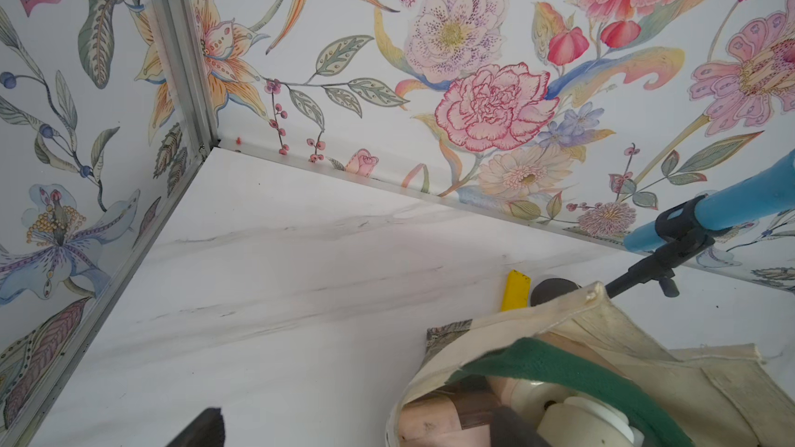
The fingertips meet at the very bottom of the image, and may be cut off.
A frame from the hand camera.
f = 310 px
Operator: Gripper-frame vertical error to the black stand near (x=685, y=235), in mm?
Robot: It's 45 millimeters down in the gripper's frame.
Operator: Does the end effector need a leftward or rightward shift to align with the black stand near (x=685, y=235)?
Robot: Pretty sure it's right.
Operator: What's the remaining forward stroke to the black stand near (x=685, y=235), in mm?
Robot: 229 millimeters more.
